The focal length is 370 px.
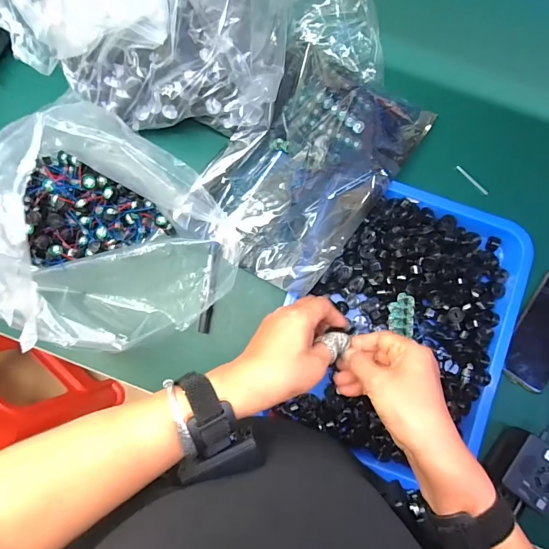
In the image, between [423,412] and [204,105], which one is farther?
[204,105]

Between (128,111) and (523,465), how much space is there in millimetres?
696

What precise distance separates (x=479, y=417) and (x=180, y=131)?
59.0 cm

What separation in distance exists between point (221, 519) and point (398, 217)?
0.430 meters

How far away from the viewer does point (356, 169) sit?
0.522 metres

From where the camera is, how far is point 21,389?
129.4 centimetres

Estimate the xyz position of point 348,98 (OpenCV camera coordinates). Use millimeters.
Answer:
(102, -244, 521)

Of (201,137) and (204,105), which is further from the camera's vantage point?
(201,137)

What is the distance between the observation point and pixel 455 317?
1.674ft

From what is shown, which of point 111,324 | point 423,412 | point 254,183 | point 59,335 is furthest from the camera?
point 254,183

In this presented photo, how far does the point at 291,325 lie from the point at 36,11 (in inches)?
16.18

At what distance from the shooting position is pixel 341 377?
0.370 meters

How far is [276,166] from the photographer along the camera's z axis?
1.812 ft

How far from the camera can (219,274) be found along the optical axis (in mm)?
544

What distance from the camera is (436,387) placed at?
319 millimetres

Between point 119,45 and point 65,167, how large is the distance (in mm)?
172

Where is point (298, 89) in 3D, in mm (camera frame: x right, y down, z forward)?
(34, -263, 531)

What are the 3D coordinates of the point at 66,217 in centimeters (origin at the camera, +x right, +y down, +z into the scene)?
(-28.5, -7.8, 51.3)

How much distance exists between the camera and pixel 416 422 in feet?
0.988

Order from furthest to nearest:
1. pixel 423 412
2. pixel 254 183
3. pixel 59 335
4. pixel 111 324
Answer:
pixel 254 183
pixel 111 324
pixel 59 335
pixel 423 412

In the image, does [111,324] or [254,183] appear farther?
[254,183]

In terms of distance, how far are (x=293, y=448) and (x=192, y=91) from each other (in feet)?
1.464

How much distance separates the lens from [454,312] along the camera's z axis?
512mm
